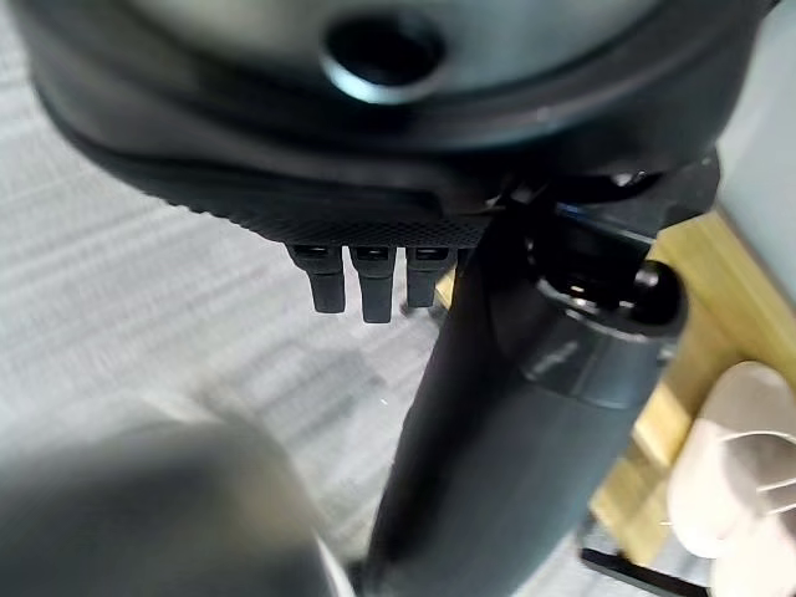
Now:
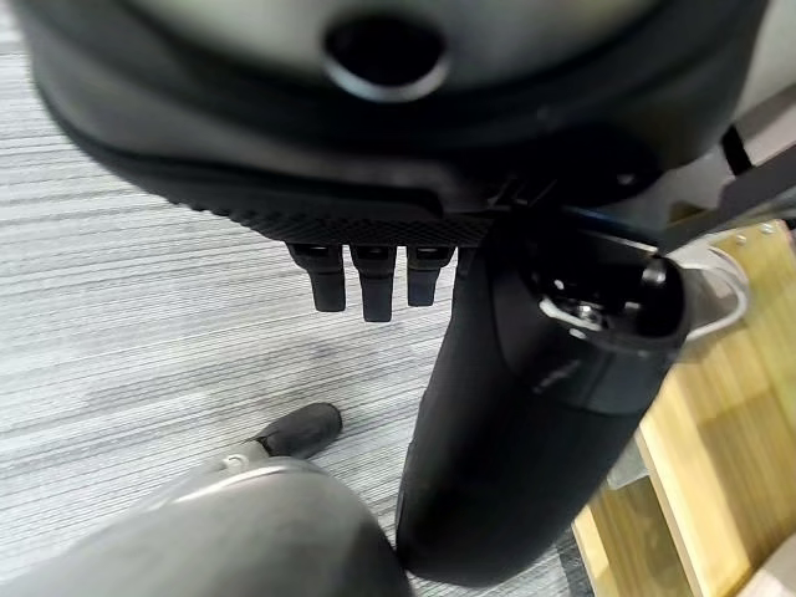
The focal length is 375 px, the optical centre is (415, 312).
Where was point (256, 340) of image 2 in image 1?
[210, 368]
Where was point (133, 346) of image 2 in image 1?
[81, 413]
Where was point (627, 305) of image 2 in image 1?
on the gripper
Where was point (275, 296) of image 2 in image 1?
[215, 319]
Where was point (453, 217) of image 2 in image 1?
on the gripper
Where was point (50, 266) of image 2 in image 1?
out of view
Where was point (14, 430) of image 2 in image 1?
out of view
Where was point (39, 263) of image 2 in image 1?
out of view
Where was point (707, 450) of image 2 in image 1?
hidden
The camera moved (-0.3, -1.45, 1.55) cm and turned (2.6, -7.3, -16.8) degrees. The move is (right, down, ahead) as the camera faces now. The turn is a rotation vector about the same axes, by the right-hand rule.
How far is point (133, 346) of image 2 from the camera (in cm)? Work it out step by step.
In image 1: (81, 413)
Lens distortion: small
With the camera's turn undone = (81, 413) rotated by (-2.6, 7.3, 16.8) degrees = (141, 335)
Shift in y = 335 − 346 = -11 px
Pixels from centre = 335 − 312 = 23 px
Depth = (focal length × move down − pixels from centre × move ahead) ÷ shift = (375 × (-1.45) − 23 × 1.55) ÷ (-11) = (-543.75 − 35.65) ÷ (-11) = -579.4 ÷ (-11) = 52.7 cm
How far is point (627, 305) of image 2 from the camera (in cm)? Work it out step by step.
In image 1: it moves with the camera, so can't triangulate
Depth by eye ≈ 5.6 cm
